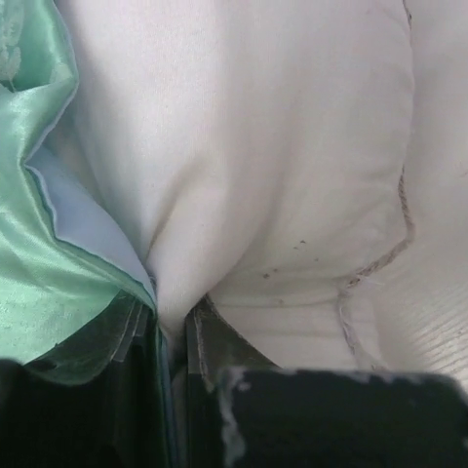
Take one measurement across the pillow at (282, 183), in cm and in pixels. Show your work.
Real size ≈ 10.5 cm
Edges: (85, 183), (398, 183)
Apparent size = 398 − 85 = 313 px
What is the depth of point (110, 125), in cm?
12.0
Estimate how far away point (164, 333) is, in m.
0.104
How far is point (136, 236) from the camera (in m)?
0.116
